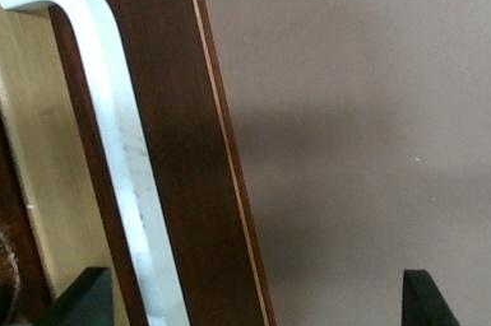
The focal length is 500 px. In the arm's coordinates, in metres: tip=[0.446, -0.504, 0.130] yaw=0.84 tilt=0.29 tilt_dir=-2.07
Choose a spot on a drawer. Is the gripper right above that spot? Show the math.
Drawer: pixel (139, 66)
Going straight down, the gripper lands at: (336, 178)
Error right in the picture ~ -0.075 m
Error up in the picture ~ 0.073 m
Picture right, in the arm's axes = (cos(yaw), sin(yaw)) = (cos(0.84), sin(0.84)) = (0.667, 0.745)
Picture up, in the arm's axes = (-sin(yaw), cos(yaw)) = (-0.745, 0.667)
Move = error right * picture right + error up * picture up = -0.075 * (0.667, 0.745) + 0.073 * (-0.745, 0.667) = (-0.104, -0.007) m
New position = tip + move = (0.446, -0.504) + (-0.104, -0.007) = (0.342, -0.511) m
Length of the move = sqrt((-0.104)**2 + (-0.007)**2) = 0.104 m
Lined up (within 0.02 m)? 0.104 >= 0.02, so no
